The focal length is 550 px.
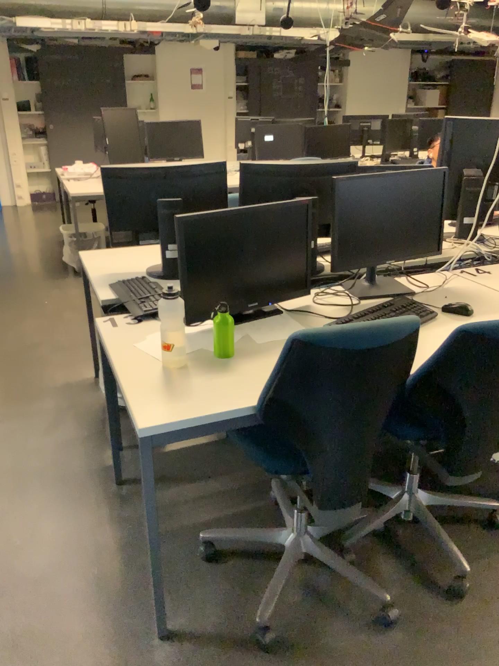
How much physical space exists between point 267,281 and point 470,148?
1.60 metres

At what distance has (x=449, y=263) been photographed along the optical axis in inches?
103

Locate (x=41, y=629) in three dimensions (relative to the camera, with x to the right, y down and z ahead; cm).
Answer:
(-62, 91, 167)

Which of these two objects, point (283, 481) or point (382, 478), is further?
point (382, 478)

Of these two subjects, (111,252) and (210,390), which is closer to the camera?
(210,390)

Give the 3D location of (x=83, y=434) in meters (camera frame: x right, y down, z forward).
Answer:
(-0.78, 0.51, 2.62)

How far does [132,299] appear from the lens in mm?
2164

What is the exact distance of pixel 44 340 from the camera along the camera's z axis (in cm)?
363

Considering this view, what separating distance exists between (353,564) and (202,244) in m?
1.20

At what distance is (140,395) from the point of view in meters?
1.50

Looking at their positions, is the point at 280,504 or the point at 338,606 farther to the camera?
the point at 280,504

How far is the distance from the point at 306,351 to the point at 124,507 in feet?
4.08

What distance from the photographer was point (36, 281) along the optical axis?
4.78 meters

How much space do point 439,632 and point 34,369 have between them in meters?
2.51

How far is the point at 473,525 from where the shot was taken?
204 cm

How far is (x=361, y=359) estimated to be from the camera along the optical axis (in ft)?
4.27

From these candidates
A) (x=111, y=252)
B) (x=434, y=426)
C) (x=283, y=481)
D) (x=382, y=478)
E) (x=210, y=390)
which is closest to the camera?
(x=210, y=390)

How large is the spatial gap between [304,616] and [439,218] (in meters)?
1.63

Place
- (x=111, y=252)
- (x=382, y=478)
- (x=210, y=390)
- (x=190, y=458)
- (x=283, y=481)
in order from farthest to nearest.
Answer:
(x=111, y=252), (x=190, y=458), (x=382, y=478), (x=283, y=481), (x=210, y=390)

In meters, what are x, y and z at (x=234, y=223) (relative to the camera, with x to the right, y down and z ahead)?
(-0.05, -0.35, 1.91)

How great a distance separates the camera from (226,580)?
183cm

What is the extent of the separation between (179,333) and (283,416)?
1.65ft

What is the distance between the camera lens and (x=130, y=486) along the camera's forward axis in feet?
7.46
